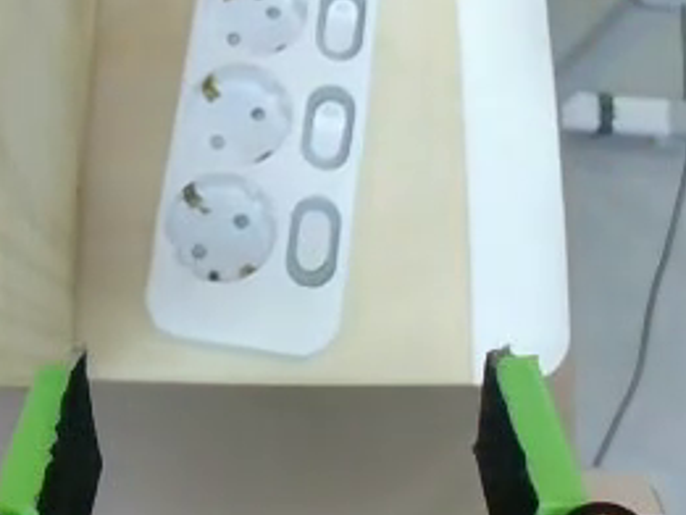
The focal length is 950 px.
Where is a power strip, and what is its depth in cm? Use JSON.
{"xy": [261, 158], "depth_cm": 34.0}
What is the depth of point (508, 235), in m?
0.376
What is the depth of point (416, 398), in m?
0.407
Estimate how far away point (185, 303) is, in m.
0.324
